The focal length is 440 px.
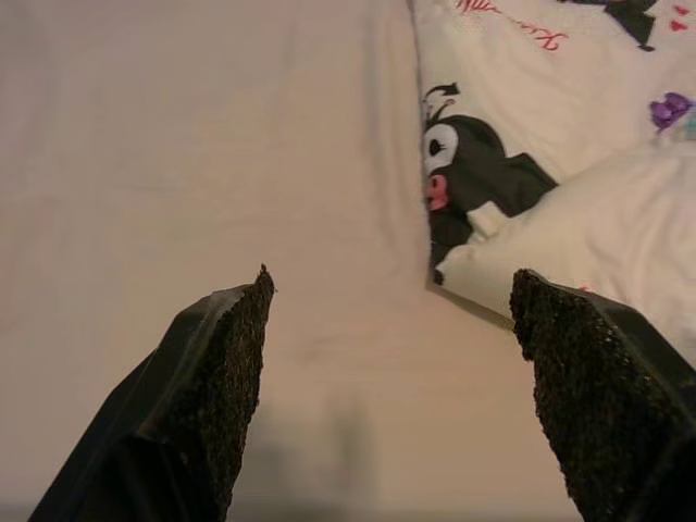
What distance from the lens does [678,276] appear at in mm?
317

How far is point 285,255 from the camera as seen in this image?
1.376 feet

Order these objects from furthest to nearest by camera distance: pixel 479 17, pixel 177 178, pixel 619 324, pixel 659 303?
pixel 479 17
pixel 177 178
pixel 659 303
pixel 619 324

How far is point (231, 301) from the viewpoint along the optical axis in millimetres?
86

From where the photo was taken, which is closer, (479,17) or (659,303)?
(659,303)

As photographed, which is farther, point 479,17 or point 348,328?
point 479,17

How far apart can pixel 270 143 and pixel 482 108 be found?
23.2 centimetres

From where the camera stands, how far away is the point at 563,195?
14.46 inches

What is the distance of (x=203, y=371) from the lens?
0.068 meters

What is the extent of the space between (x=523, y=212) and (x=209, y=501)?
0.380m

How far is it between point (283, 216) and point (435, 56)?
0.926 ft

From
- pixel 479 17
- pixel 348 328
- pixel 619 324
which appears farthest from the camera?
pixel 479 17

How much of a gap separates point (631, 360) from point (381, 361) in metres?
0.311

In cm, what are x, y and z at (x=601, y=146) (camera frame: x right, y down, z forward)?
(25.8, -11.2, 44.7)

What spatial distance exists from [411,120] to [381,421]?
0.343m

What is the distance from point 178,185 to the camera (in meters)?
0.456

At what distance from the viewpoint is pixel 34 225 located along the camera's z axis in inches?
16.55

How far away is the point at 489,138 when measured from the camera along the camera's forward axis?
44.0 centimetres

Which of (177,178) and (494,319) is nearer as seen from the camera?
(494,319)

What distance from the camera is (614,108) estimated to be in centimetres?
48.0

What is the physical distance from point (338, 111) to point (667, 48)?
41.3cm

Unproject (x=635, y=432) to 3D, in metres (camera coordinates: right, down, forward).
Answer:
(0.042, 0.026, 0.065)

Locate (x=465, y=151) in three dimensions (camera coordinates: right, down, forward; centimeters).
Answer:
(11.6, -10.3, 43.5)
